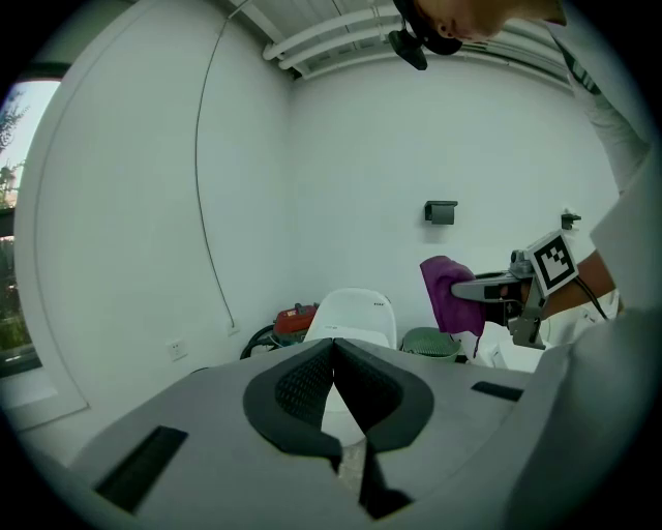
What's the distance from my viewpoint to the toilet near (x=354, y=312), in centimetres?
78.7 centimetres

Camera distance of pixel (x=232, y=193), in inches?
30.9 inches

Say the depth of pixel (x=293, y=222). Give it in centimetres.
126.2 centimetres

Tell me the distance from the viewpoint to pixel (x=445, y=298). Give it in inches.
8.7 inches

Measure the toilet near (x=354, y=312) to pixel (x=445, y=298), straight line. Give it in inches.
23.7 inches

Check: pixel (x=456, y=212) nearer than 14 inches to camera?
No

